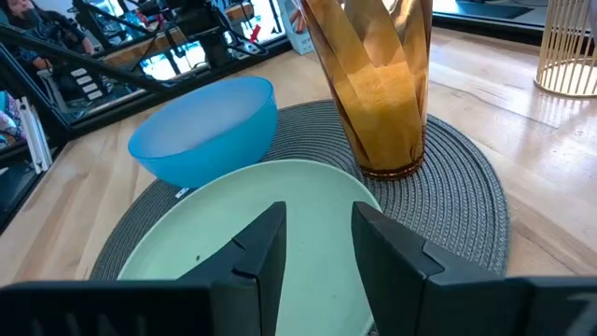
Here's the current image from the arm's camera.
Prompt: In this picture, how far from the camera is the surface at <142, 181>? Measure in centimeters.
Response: 39.3 cm

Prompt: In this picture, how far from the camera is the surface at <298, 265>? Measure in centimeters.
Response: 21.7 cm

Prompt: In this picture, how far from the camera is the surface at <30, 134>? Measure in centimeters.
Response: 52.9 cm

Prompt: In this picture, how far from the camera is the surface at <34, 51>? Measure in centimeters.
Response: 53.4 cm

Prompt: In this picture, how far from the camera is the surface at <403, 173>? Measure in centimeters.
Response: 25.4 cm

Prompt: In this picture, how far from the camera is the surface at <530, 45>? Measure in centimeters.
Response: 38.3 cm

